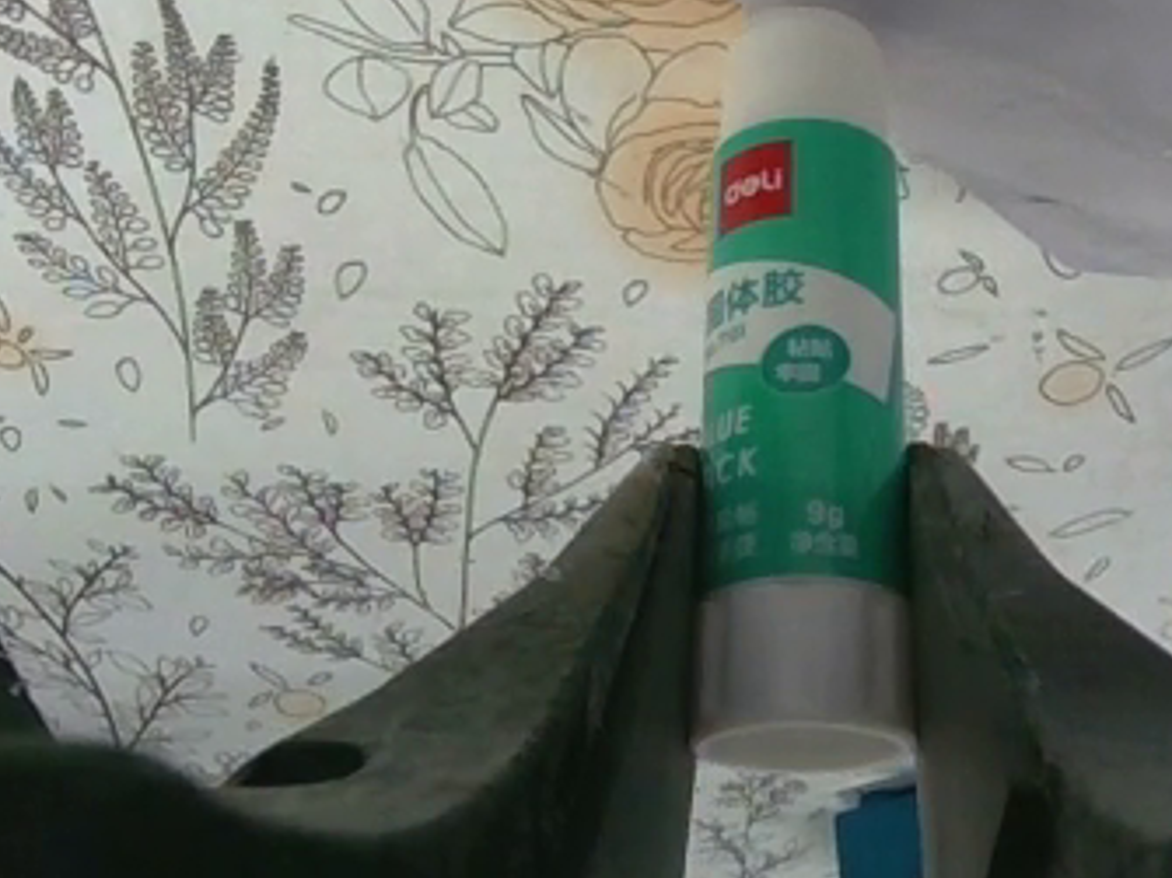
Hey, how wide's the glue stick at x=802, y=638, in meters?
0.018 meters
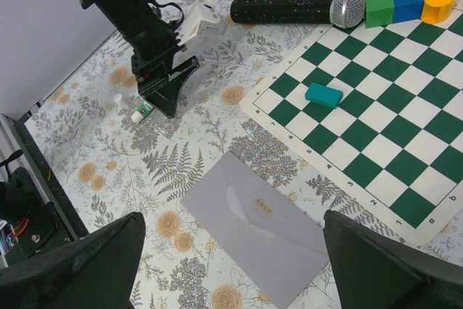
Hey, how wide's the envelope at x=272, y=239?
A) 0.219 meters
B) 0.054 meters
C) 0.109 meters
C) 0.109 meters
